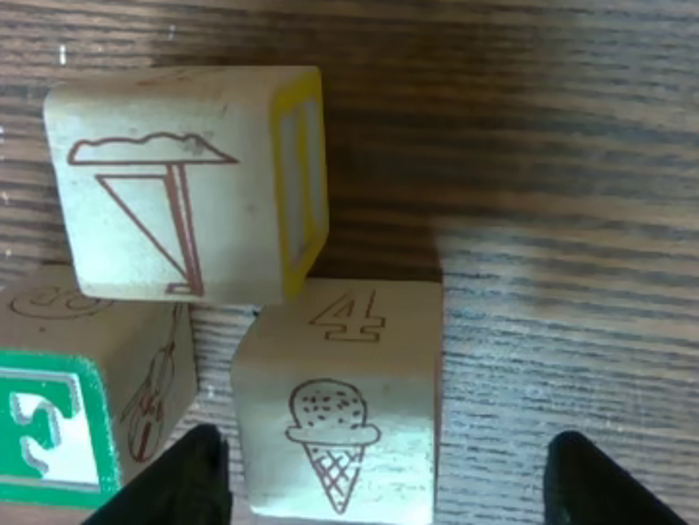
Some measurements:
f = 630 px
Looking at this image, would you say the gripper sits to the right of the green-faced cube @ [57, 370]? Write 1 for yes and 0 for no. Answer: 1
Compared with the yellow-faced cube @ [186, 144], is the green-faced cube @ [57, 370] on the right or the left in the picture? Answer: left
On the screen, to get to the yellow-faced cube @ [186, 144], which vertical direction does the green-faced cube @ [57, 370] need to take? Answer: up
